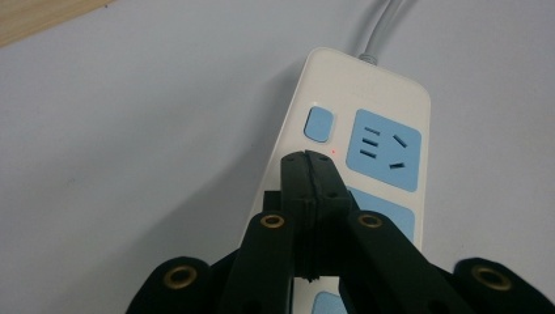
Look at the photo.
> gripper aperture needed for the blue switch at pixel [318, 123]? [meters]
0.011m
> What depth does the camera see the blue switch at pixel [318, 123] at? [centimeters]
13.0cm
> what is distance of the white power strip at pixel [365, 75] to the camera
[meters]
0.148m
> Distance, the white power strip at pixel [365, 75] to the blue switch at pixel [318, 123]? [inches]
1.7in
